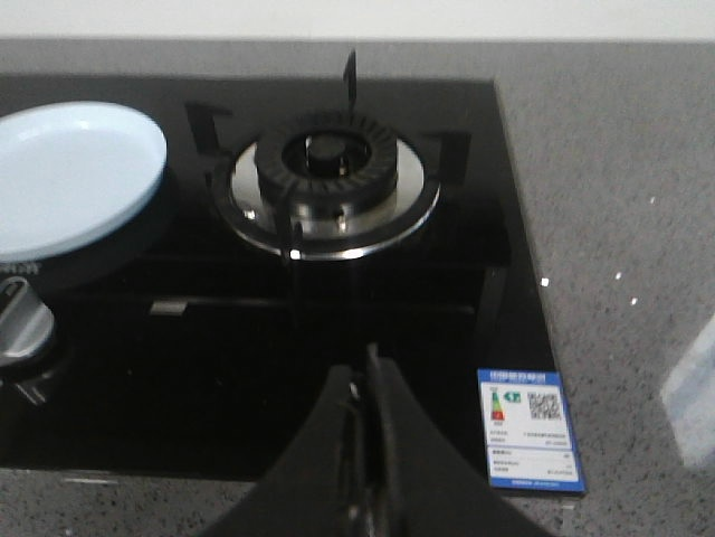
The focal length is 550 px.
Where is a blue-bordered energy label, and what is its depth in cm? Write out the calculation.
Pixel: (527, 444)
Edge pixels: (525, 370), (537, 490)
Size in pixels = √((537 − 525)² + (490 − 370)²) = 121 px
True size ≈ 6.6 cm
Distance from the camera = focal length × true size / size in pixels = 550 × 6.6 / 121 = 30.0 cm
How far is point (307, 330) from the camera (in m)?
0.34
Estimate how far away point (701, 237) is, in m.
0.40
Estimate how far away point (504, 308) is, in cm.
34.9
